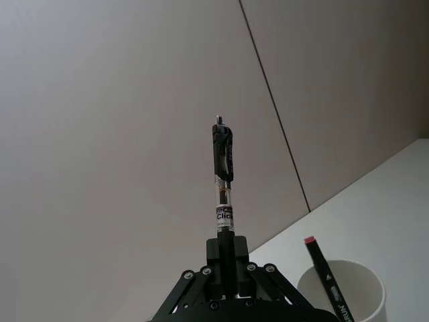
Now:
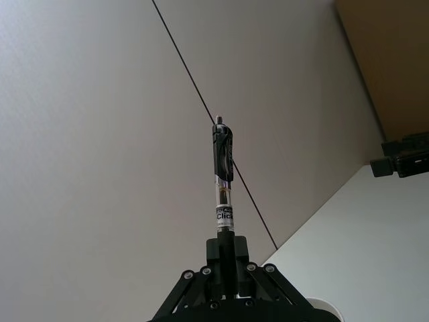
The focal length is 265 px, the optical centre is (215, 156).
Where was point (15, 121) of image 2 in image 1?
[71, 51]
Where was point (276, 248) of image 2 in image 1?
[309, 210]
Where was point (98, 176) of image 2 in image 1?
[145, 116]
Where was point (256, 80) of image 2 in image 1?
[316, 31]
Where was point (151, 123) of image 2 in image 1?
[200, 67]
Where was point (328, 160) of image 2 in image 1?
[379, 129]
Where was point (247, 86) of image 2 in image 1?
[305, 36]
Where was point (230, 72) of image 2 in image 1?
[289, 18]
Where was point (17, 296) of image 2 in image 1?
[70, 216]
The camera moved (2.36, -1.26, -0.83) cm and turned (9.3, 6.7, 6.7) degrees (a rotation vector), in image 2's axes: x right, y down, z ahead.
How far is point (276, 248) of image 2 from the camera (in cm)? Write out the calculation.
Match in image 1: (309, 210)
Lens distortion: small
Corrected for the turn = (309, 210) rotated by (-9.3, -6.7, -6.7) degrees = (287, 244)
Disparity in x = 287 − 276 = 11 px
Pixels from centre = 287 − 215 = 72 px
Depth = (focal length × move right − pixels from centre × move ahead) ÷ disparity = (265 × 2.36 − 72 × (-0.83)) ÷ 11 = (625.4 − (-59.76)) ÷ 11 = 685.16 ÷ 11 = 62.3 cm
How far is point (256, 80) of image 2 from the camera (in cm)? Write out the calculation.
Match in image 1: (316, 31)
Lens distortion: small
Corrected for the turn = (316, 31) rotated by (-9.3, -6.7, -6.7) degrees = (266, 75)
Disparity in x = 266 − 256 = 10 px
Pixels from centre = 266 − 215 = 51 px
Depth = (focal length × move right − pixels from centre × move ahead) ÷ disparity = (265 × 2.36 − 51 × (-0.83)) ÷ 10 = (625.4 − (-42.33)) ÷ 10 = 667.73 ÷ 10 = 66.8 cm
